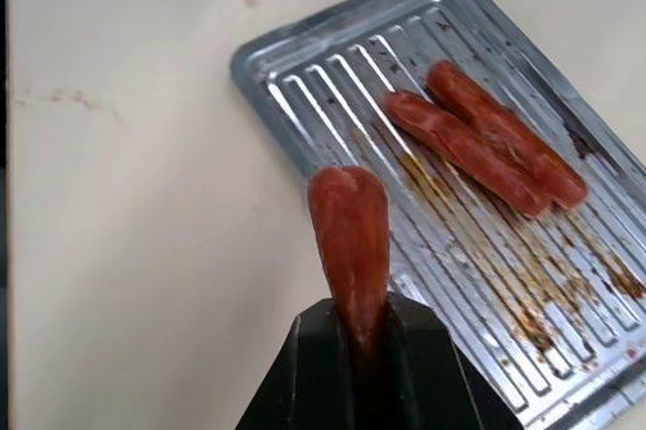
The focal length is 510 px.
- Looking at a transparency of this image from its reverse side, is the sausage @ (450, 85) to the left or right?
= left
- Should someone behind the camera, looking the same way, grab the sausage @ (450, 85) with their left or right hand if they want to reach across their body?
= left
